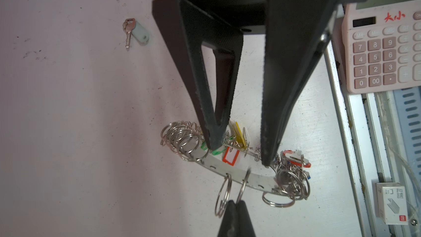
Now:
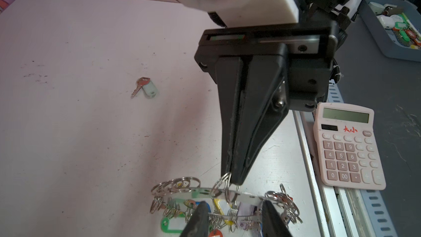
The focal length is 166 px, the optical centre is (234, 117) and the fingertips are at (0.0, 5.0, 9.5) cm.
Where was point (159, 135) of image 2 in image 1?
[170, 83]
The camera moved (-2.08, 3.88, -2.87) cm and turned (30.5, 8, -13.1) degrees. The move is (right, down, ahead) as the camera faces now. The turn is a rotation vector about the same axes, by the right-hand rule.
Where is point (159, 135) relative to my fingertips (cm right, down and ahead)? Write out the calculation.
In image 1: (170, 83)
Lens distortion: small, but non-square pixels can throw off triangulation
Estimated depth ~ 30.9 cm
Right of the camera ~ -14.0 cm
Down from the camera ~ 3.1 cm
Offset = (right, down, depth) - fingertips = (-14.0, 3.1, 30.9) - (0.0, 5.0, 9.5) = (-14.0, -1.9, 21.4) cm
Between the fingers? no
